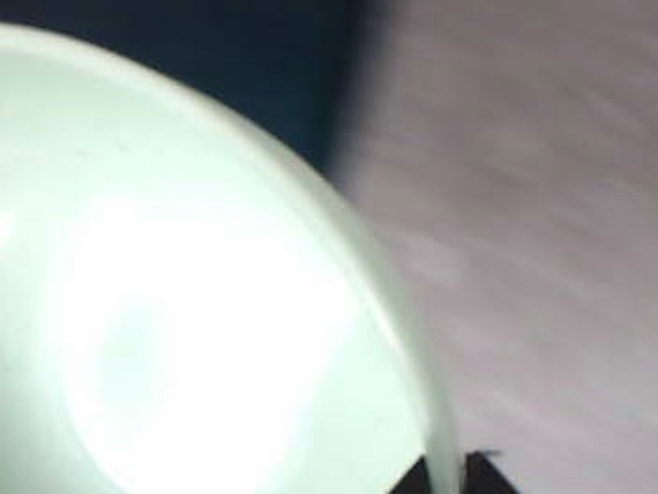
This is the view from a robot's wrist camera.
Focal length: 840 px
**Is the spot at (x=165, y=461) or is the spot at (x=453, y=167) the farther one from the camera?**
spot at (x=453, y=167)

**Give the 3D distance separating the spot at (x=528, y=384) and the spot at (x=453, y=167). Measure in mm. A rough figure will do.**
73

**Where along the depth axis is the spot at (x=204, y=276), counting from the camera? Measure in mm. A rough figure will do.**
162

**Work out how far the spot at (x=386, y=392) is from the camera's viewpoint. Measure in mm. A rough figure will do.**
142

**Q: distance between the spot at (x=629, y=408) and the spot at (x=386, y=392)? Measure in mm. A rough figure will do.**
142

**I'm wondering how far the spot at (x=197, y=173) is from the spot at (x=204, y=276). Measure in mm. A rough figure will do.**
22

